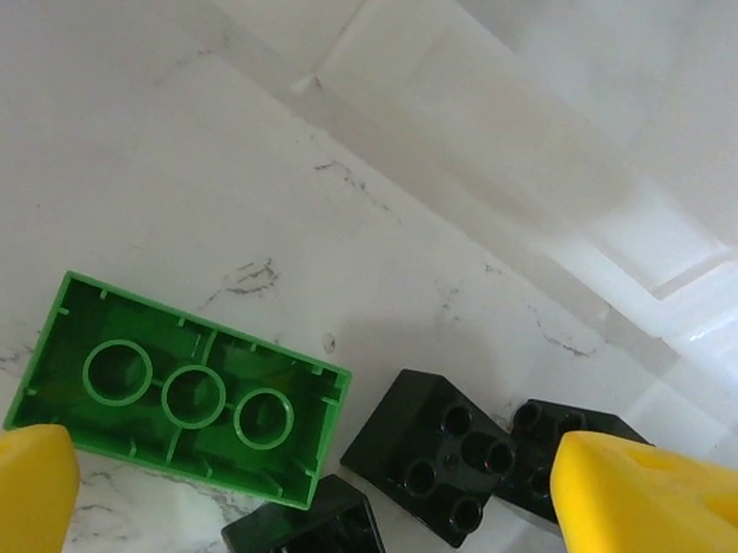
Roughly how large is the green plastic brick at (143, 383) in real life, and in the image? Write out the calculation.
Physical size ~ 6.3 cm
Edges: (36, 349), (328, 442)
Size in pixels = sqrt((328 - 36)**2 + (442 - 349)**2) = 306 px
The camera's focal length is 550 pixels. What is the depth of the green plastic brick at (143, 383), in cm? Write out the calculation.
Distance from the camera = focal length * physical size / size in pixels = 550 * 6.3 / 306 = 11.3 cm
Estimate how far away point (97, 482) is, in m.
0.125
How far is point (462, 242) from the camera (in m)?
0.163
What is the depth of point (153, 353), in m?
0.114
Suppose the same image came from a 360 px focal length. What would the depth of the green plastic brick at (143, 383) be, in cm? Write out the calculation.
Distance from the camera = focal length * physical size / size in pixels = 360 * 6.3 / 306 = 7.4 cm
